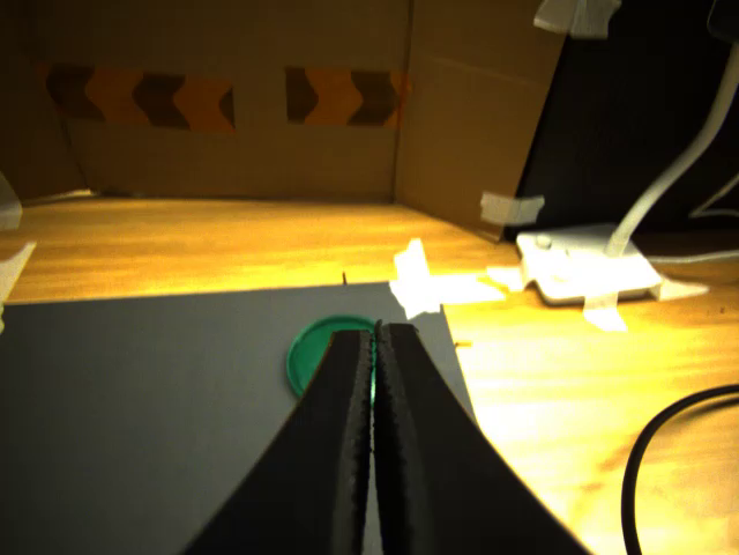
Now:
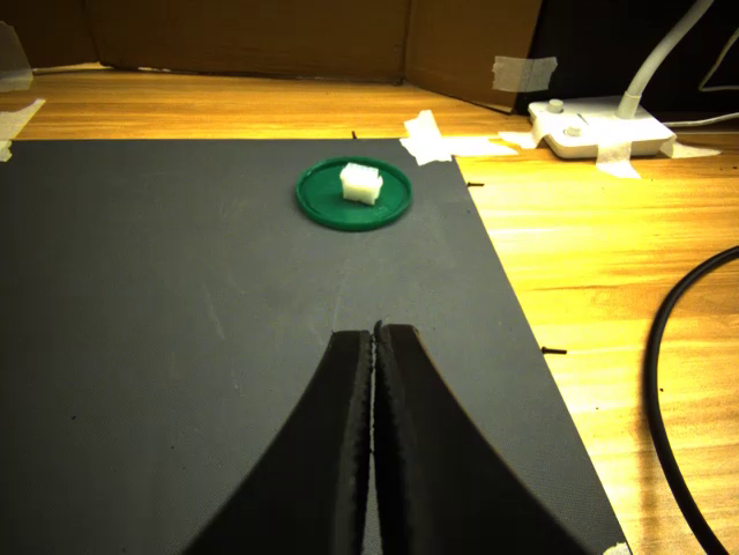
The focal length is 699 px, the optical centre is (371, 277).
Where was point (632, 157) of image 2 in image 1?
[619, 302]
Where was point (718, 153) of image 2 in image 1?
[706, 290]
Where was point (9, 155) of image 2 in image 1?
[2, 326]
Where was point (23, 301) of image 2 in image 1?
[19, 528]
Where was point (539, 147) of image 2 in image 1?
[527, 289]
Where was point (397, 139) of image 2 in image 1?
[387, 282]
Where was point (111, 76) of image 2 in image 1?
[101, 206]
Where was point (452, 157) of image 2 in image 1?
[440, 307]
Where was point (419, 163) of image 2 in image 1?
[408, 317]
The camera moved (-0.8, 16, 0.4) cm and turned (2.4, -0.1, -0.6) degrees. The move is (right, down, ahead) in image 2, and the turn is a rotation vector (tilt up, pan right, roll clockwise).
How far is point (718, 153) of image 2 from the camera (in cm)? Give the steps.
Same point in image 1: (706, 290)
Lens distortion: small
With the camera's turn undone = (706, 290) rotated by (-2.4, 0.1, 0.6) degrees = (708, 323)
Parallax in y = 323 - 153 = 170 px
Pixels from centre = 323 - 277 = 46 px
Depth = (focal length · move down - pixels from centre · move ahead) / parallax = (699 · 16 - 46 · 0.4) / 170 = (11184 - 18.4) / 170 = 11165.6 / 170 = 65.7 cm
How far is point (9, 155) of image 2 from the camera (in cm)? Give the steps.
Same point in image 1: (2, 326)
Lens distortion: small
With the camera's turn undone = (2, 326) rotated by (-2.4, 0.1, 0.6) degrees = (2, 352)
Parallax in y = 352 - 155 = 197 px
Pixels from centre = 352 - 277 = 75 px
Depth = (focal length · move down - pixels from centre · move ahead) / parallax = (699 · 16 - 75 · 0.4) / 197 = (11184 - 30) / 197 = 11154 / 197 = 56.6 cm
